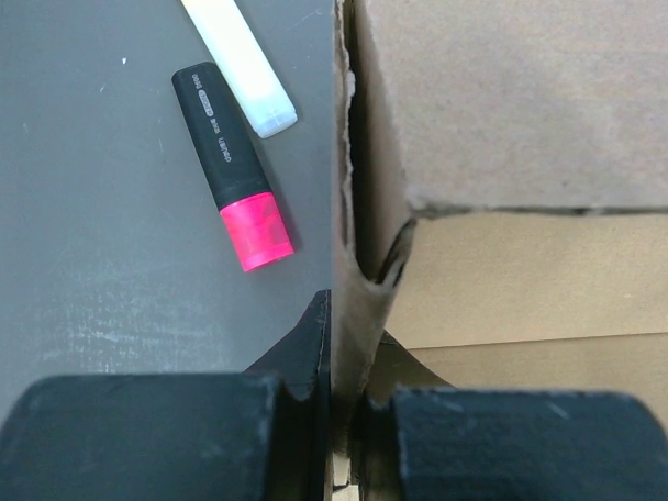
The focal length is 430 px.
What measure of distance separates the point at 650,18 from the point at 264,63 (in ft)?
0.581

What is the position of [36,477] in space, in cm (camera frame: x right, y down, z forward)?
(-2.1, 1.6, 3.0)

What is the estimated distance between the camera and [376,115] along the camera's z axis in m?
0.061

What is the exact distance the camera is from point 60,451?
0.031m

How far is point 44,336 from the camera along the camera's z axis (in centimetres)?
20.5

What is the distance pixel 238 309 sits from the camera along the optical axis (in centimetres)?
21.5

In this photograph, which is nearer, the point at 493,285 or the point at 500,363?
the point at 493,285

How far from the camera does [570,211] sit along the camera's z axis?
5.0 centimetres

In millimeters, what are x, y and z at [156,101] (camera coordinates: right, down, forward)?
(-91, -76, 218)

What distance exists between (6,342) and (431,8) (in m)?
0.233

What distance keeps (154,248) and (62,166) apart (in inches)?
2.40

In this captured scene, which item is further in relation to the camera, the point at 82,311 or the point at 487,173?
the point at 82,311

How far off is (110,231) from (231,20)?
12.1 cm

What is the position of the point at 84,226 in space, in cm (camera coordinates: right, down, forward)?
(-12.3, -1.2, 21.0)

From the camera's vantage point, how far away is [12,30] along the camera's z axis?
21.3 cm

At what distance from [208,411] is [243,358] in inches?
7.45

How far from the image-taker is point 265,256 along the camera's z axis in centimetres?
20.5

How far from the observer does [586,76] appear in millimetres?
63

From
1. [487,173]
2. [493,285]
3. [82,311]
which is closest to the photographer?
[487,173]

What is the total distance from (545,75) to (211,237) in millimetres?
181

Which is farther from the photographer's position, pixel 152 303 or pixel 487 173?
pixel 152 303

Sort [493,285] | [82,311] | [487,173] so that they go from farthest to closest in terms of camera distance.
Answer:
[82,311] > [493,285] > [487,173]

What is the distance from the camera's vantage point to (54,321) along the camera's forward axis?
0.676 ft
